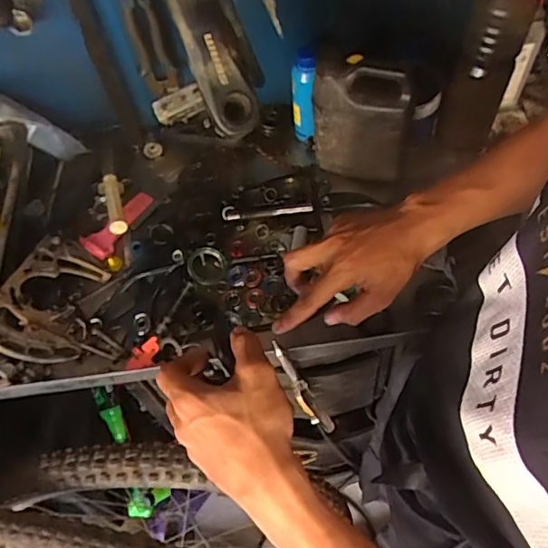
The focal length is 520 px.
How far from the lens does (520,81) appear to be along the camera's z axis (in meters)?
0.76

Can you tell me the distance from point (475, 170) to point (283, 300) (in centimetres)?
28.6

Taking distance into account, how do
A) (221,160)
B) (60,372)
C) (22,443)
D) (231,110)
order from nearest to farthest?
(231,110) → (60,372) → (221,160) → (22,443)

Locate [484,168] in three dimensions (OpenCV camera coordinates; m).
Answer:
(0.200, -0.100, 0.488)

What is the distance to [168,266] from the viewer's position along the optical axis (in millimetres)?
673

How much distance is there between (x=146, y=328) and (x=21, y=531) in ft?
1.09

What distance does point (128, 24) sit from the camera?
679 millimetres

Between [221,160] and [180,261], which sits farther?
[221,160]

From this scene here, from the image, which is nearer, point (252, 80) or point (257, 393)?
point (257, 393)

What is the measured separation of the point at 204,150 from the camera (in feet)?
2.73

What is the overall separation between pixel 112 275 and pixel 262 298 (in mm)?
210

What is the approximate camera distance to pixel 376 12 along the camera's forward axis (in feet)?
2.23

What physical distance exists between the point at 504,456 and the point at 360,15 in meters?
0.58

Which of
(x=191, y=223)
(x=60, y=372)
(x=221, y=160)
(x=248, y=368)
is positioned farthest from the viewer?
(x=221, y=160)

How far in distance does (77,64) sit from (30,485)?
0.63m

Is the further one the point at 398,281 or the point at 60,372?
the point at 60,372

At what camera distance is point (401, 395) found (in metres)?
0.56

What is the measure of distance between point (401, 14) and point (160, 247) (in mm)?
456

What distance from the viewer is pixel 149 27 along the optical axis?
2.336 ft

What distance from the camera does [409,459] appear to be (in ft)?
1.61

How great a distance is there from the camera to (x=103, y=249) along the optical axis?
741 millimetres

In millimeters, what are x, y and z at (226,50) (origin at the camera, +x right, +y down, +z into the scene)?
(-42, -200, 460)

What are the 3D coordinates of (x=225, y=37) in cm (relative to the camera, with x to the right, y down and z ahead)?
(-4.3, -21.0, 45.6)
